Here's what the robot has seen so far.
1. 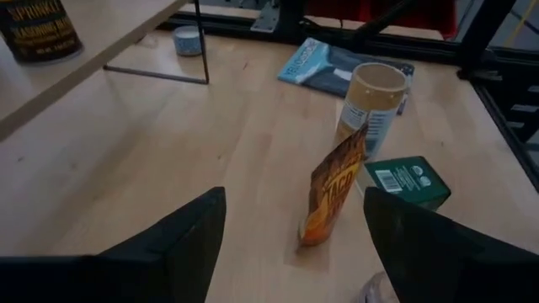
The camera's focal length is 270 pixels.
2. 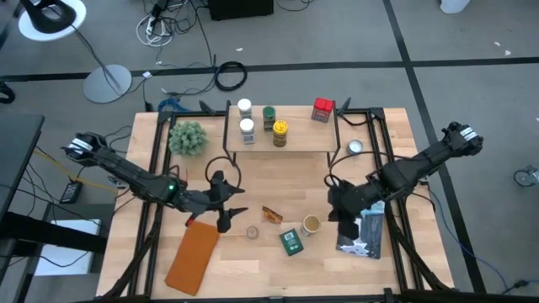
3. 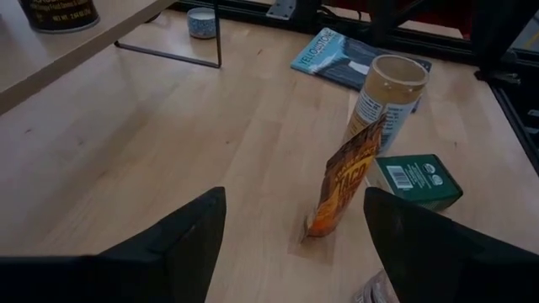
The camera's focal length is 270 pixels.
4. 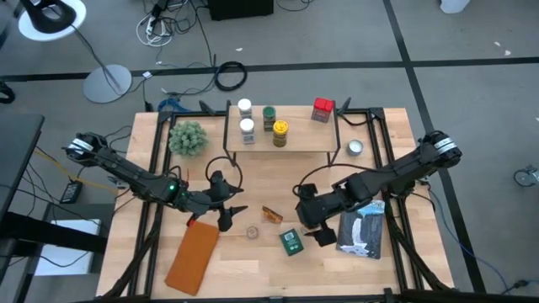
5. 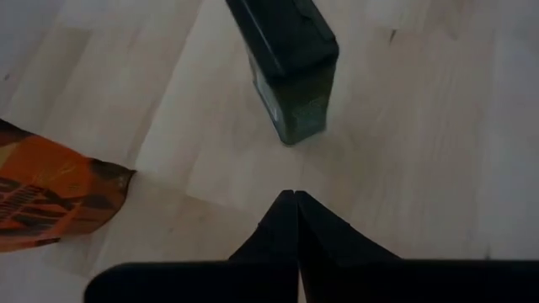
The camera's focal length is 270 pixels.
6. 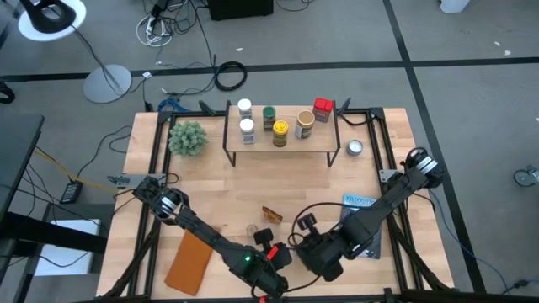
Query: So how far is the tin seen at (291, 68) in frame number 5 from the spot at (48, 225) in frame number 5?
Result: About 5.9 in.
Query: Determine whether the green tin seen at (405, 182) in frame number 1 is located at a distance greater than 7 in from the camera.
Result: Yes.
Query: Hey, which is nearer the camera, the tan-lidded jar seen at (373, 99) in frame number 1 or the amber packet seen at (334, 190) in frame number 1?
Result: That would be the amber packet.
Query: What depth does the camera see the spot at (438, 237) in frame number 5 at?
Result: 5.9 in.
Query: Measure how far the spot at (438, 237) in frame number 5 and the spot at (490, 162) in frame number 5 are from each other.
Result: Approximately 2.1 in.
